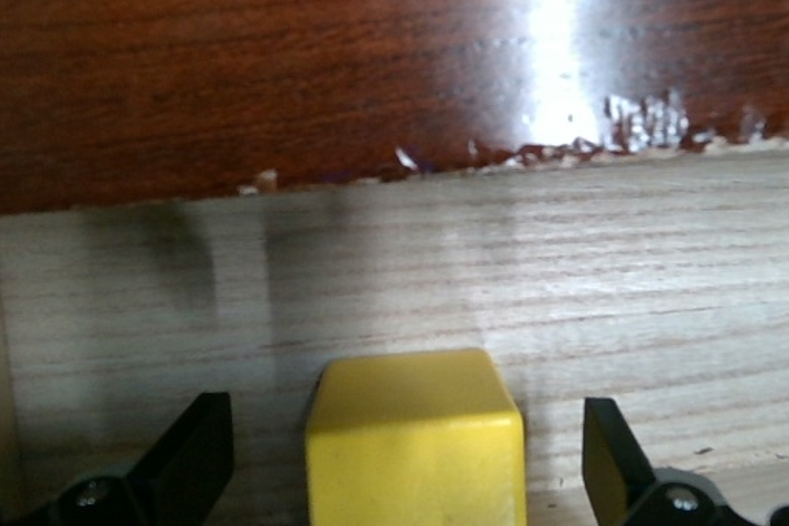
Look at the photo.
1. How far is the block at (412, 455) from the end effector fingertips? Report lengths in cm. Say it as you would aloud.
three centimetres
